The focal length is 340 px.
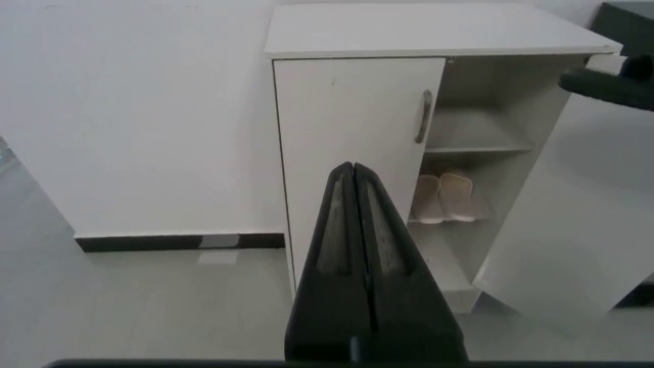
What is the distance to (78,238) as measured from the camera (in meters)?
1.03

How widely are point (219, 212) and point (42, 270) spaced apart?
23.04 inches

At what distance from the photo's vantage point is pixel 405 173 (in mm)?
591

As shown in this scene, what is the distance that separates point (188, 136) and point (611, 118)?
2.784ft

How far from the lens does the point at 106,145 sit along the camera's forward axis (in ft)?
2.73

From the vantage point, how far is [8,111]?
30.09 inches

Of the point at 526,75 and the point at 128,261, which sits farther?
the point at 128,261

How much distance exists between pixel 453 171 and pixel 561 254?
0.955 ft

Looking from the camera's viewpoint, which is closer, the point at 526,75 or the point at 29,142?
the point at 526,75

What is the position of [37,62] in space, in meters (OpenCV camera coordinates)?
(-0.617, -0.269, 0.697)

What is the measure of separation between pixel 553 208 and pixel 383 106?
40.2 centimetres

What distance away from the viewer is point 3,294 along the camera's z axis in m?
0.95

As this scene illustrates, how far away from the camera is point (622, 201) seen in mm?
568

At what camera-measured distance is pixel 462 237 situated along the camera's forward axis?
90.0 cm

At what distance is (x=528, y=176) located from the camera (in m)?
0.62

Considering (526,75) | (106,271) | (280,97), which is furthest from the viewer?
(106,271)

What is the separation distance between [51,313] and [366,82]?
1.05 meters

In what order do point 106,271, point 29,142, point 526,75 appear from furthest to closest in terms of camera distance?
point 106,271 → point 29,142 → point 526,75

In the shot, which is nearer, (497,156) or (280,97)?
(280,97)

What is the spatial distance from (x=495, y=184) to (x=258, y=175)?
590 millimetres

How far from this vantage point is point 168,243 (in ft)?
3.49

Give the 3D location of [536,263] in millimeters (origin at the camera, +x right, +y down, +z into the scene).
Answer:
(449, 158, 706)

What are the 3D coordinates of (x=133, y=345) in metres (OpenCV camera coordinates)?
(-0.504, 0.404, 0.853)
